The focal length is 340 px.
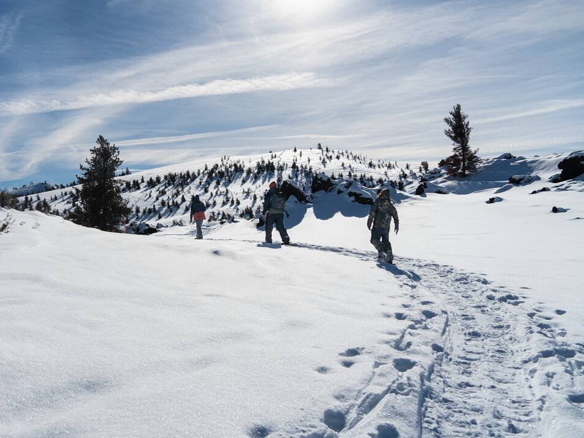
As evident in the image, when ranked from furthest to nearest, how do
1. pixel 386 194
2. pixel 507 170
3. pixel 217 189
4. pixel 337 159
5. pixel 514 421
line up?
pixel 337 159 > pixel 217 189 > pixel 507 170 > pixel 386 194 > pixel 514 421

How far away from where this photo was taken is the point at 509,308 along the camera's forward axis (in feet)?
16.4

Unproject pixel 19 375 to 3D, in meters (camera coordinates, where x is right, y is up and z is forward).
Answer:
(-1.84, -1.05, 2.31)

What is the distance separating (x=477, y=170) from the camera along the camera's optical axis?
33803 mm

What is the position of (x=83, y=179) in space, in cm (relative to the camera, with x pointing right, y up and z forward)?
(-1467, 276, 2398)

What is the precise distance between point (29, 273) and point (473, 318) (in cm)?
598

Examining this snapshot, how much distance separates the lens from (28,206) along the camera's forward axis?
425 inches

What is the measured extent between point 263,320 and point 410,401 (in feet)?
6.22

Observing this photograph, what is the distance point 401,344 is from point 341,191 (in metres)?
20.3

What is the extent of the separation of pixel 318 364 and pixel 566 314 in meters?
3.60

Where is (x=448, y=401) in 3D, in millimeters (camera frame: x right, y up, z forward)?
(1355, -1581, 2917)

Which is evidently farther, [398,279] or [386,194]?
[386,194]

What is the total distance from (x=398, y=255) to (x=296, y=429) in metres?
8.45

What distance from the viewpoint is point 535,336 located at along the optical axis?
397 cm

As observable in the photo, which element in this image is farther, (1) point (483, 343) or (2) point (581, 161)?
(2) point (581, 161)

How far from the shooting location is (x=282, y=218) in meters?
12.3

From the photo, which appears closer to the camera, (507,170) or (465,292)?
(465,292)

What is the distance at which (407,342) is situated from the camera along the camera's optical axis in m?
3.92

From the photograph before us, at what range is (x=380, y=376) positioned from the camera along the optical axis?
10.2 ft

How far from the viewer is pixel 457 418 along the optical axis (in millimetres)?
2699

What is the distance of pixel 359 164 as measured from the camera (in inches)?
2651

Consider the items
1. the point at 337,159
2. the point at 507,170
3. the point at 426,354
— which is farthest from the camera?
the point at 337,159

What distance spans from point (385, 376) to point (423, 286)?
390 cm
